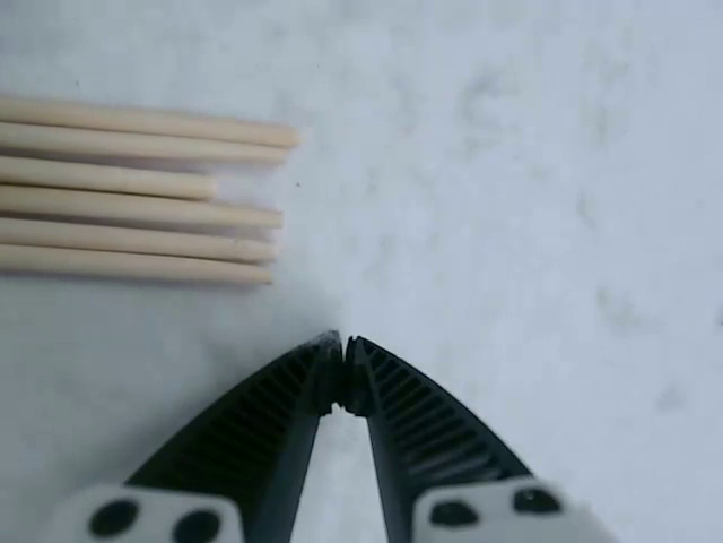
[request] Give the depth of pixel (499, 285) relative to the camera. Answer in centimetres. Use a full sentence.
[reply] Pixel (499, 285) sits 15.7 centimetres from the camera.
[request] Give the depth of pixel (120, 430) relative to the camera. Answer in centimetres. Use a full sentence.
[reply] Pixel (120, 430) sits 12.4 centimetres from the camera.
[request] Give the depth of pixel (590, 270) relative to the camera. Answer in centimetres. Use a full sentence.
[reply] Pixel (590, 270) sits 16.8 centimetres from the camera.
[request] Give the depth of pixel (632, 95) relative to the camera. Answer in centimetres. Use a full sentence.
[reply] Pixel (632, 95) sits 17.7 centimetres from the camera.
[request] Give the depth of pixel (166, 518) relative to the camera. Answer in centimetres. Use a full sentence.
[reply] Pixel (166, 518) sits 7.2 centimetres from the camera.
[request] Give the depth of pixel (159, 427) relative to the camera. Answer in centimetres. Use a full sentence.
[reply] Pixel (159, 427) sits 12.6 centimetres from the camera.
